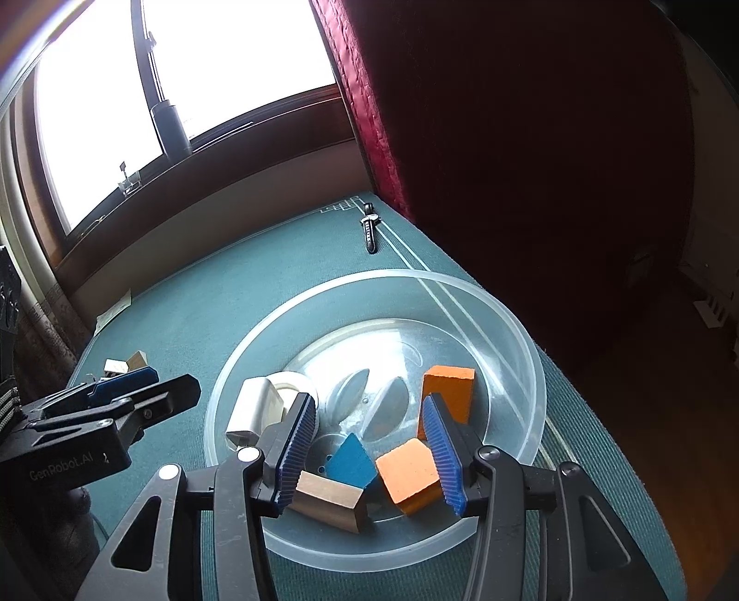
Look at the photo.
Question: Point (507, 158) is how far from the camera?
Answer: That's 0.382 meters.

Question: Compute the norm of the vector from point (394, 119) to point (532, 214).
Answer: Close to 0.312 meters.

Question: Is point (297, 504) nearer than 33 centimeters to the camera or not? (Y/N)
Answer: Y

